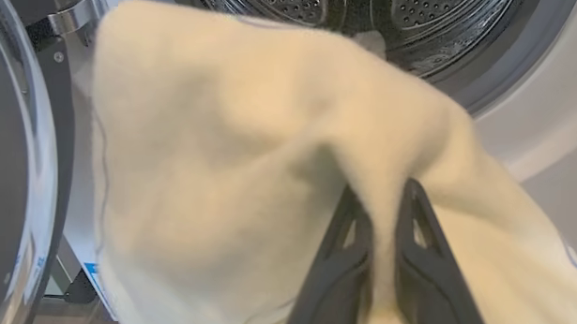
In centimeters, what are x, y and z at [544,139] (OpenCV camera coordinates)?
(22.1, -1.7, 36.5)

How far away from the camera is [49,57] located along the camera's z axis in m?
0.340

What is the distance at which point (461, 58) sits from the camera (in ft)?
1.252

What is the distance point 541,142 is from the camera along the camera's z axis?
0.368 meters

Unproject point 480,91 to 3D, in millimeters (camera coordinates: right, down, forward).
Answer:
(156, -57, 352)

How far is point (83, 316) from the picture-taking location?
711mm

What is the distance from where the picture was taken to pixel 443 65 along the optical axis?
1.324 ft

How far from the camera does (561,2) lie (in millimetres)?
288

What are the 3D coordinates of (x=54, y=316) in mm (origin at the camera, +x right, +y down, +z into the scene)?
(-315, 212, 719)

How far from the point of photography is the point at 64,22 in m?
0.345

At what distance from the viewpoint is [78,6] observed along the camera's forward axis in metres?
0.350

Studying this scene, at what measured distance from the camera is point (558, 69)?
32.5 cm
